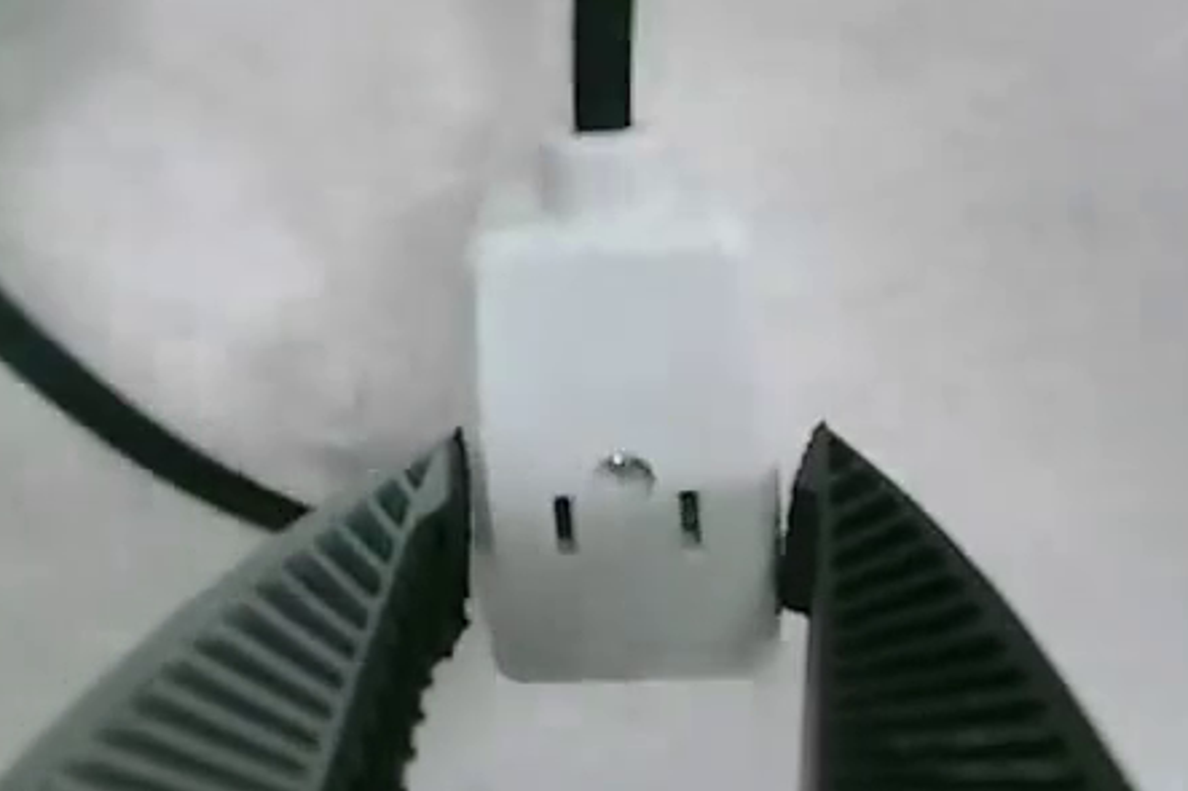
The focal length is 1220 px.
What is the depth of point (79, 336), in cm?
12.0
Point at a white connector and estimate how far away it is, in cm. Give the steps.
Location: (626, 475)
Opposite edges: (478, 406), (757, 406)
Apparent span = 757 - 478 = 279 px
True span ≈ 2.4 cm
Distance = focal length · true span / apparent span = 1220 · 2.4 / 279 = 10.5 cm
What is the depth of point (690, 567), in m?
0.11
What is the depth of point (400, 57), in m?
0.11
